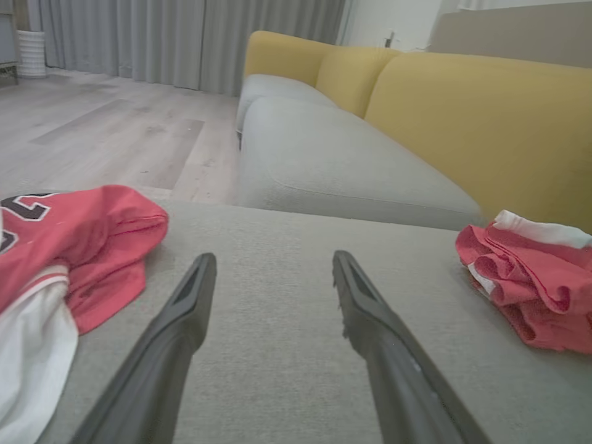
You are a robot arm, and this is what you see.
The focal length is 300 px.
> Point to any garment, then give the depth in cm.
(555, 290), 25cm
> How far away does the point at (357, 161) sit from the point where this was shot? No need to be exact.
Approx. 75cm.
